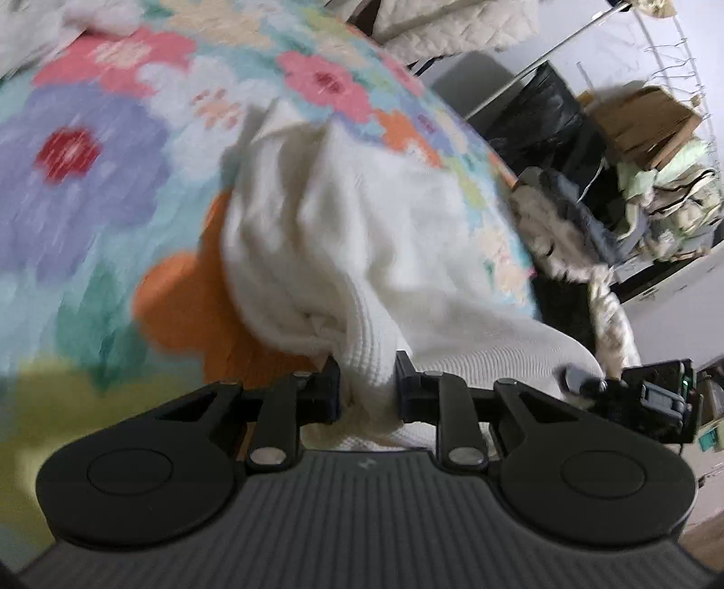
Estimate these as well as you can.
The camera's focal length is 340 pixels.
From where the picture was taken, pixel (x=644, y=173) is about 102.5 cm away.
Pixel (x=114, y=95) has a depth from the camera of 18.1 cm.
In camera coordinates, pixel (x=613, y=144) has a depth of 108.9 cm.
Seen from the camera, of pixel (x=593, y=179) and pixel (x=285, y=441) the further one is pixel (x=593, y=179).
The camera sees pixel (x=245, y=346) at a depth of 18.3 cm.
